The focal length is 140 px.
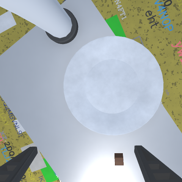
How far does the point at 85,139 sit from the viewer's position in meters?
0.411

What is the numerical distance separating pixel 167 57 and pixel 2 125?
53.5 centimetres

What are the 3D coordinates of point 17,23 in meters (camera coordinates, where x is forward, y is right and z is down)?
(0.409, -0.213, -0.196)

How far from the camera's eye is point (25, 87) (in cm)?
42.5

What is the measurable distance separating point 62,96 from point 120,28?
25.1cm

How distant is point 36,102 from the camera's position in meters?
0.424

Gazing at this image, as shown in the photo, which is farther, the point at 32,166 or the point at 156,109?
the point at 32,166

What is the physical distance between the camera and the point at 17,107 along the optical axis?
436 mm

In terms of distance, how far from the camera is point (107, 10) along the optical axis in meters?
0.364

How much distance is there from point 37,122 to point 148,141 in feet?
1.104

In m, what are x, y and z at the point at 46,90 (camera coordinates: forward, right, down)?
(0.415, -0.133, 0.000)

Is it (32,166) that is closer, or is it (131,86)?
(131,86)

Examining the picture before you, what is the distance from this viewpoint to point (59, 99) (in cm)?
41.1

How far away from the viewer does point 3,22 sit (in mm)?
416

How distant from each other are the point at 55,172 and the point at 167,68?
0.455 m

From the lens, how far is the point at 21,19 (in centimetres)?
40.6

